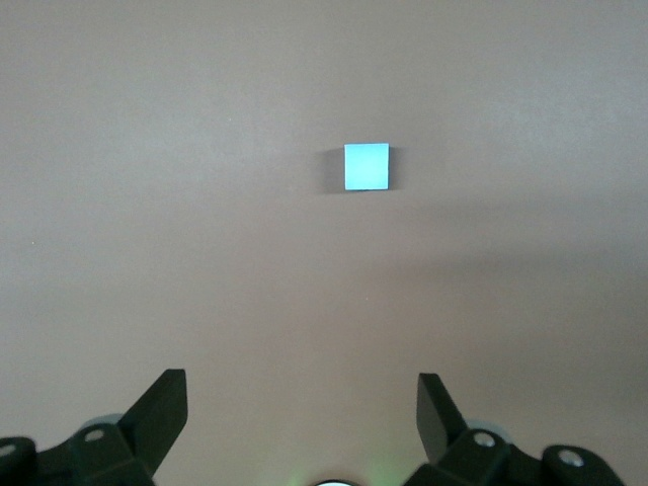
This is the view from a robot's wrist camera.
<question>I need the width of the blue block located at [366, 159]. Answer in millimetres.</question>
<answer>The real width of the blue block located at [366, 159] is roughly 58mm.</answer>
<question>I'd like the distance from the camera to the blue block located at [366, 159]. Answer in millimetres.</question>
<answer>The blue block located at [366, 159] sits 530mm from the camera.</answer>
